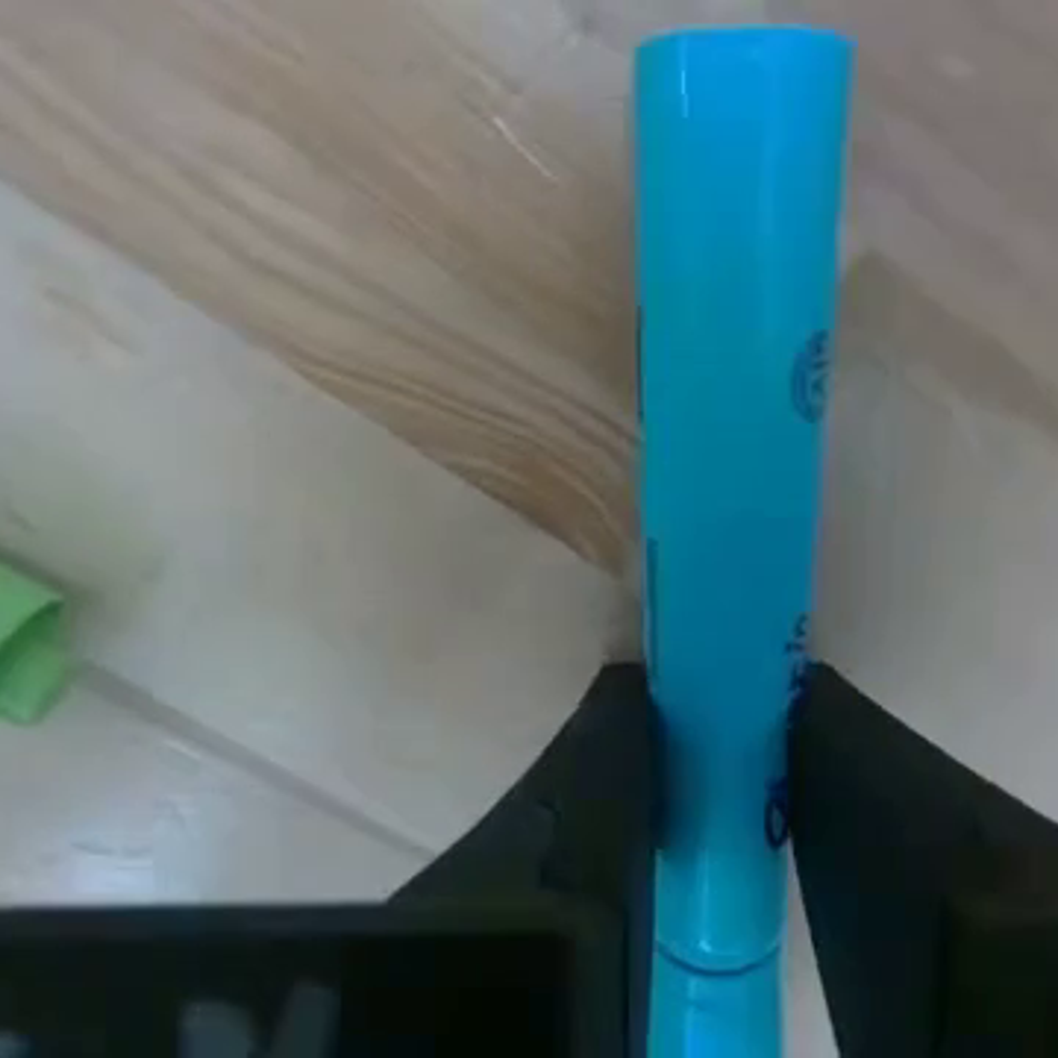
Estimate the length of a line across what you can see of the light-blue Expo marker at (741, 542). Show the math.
Real span: about 1.5 cm
Edges: (645, 542), (812, 542)
Span in pixels = 812 - 645 = 167 px
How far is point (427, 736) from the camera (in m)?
0.111
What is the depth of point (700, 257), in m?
0.078
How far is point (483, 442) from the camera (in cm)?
10.0
